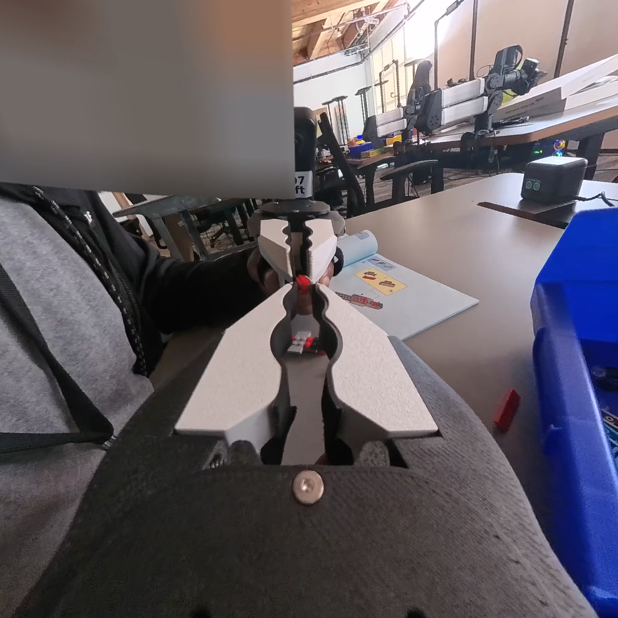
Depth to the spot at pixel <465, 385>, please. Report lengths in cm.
20.6cm.
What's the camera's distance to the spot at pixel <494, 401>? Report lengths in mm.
190mm.
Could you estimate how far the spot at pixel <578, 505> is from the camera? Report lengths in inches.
3.9in.
